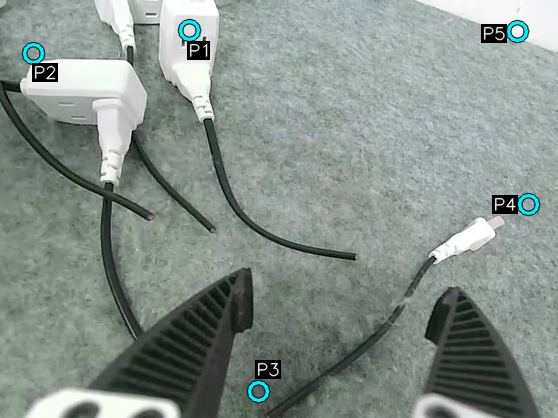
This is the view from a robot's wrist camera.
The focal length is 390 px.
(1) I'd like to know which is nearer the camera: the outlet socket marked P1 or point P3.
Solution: point P3
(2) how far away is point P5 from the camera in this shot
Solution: around 0.388 m
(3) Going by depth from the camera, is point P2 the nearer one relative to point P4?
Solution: yes
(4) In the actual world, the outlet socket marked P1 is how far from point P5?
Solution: around 0.338 m
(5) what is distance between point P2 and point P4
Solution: around 0.320 m
